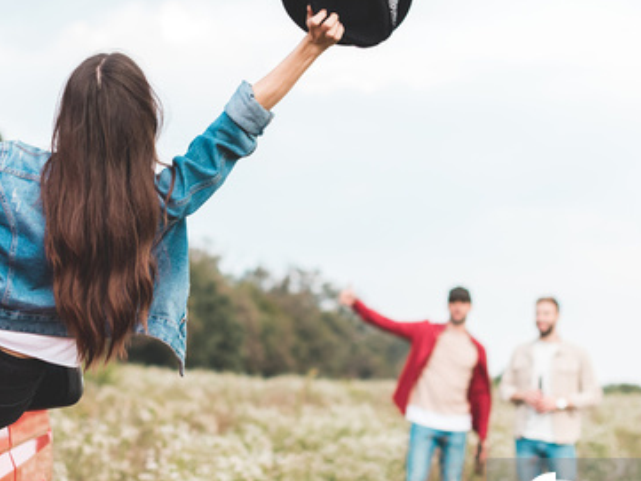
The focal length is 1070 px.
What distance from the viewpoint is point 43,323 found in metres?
2.78

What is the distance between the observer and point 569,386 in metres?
8.98

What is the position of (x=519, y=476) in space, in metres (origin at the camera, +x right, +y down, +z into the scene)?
(1.65, 1.98, 9.20)

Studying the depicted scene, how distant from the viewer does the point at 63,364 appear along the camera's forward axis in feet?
9.58

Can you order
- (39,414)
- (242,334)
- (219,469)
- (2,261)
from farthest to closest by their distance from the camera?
(242,334), (219,469), (39,414), (2,261)

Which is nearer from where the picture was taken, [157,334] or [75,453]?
[157,334]

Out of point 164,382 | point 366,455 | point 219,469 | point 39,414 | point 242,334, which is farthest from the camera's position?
point 242,334

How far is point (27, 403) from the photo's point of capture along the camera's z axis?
297 centimetres

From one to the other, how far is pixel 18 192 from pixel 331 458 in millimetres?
9887

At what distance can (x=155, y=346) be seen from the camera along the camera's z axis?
51.8 meters

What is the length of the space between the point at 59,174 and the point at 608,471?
11916mm

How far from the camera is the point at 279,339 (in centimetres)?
7257

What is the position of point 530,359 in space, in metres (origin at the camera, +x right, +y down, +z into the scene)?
(1.74, 0.99, 9.19)

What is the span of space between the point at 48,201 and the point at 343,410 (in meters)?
16.2

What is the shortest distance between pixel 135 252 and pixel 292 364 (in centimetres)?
7011

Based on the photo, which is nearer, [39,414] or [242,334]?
[39,414]

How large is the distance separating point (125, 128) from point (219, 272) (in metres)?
66.8

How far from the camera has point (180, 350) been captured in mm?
2892

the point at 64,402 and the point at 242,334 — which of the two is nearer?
the point at 64,402

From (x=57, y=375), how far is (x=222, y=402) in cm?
1600

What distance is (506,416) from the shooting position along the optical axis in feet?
65.8

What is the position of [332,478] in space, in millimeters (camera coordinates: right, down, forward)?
(123, 2464, 11168)

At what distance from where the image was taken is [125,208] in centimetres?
268
